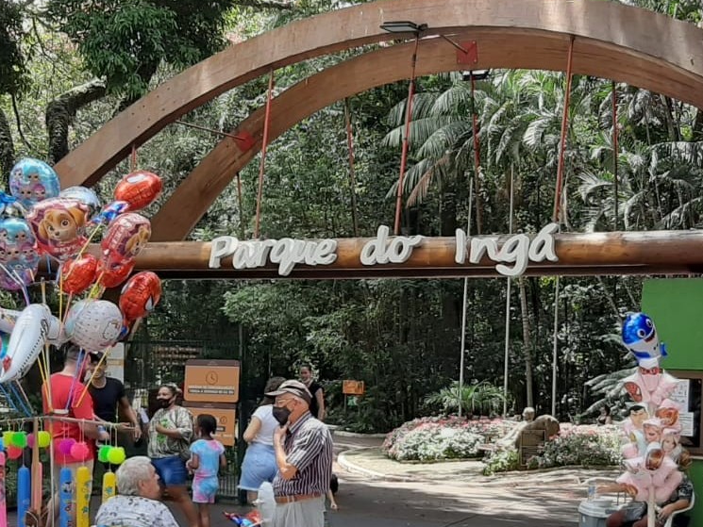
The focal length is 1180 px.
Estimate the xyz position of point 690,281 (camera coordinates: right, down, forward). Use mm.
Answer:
(2719, 144, 9459)

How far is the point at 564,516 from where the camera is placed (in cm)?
1300

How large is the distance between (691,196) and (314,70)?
754 cm

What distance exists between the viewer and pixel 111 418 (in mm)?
10043

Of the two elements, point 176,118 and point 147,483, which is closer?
point 147,483

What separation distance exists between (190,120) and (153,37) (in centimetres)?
876

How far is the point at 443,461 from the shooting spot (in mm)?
19086

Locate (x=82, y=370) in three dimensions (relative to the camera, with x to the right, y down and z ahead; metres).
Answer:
(-1.83, 0.73, 8.07)

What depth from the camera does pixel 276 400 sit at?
7.17 meters

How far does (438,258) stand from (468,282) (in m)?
15.6

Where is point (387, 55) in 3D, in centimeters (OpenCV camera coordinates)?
(37, -212, 1205)

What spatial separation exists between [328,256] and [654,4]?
35.3 ft

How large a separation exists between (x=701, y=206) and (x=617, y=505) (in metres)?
11.0

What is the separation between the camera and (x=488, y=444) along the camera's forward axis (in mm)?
19816

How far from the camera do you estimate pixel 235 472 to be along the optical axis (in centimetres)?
1346

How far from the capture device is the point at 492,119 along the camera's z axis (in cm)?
2177

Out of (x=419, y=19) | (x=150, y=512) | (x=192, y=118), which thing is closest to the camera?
(x=150, y=512)

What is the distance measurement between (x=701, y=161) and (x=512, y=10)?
1059 cm

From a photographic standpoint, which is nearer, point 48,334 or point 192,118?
point 48,334

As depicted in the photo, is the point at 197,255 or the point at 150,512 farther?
the point at 197,255

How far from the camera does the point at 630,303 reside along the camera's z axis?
24.1 metres

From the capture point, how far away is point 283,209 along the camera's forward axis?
24.6m

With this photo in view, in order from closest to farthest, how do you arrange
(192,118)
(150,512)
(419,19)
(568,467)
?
(150,512) < (419,19) < (568,467) < (192,118)
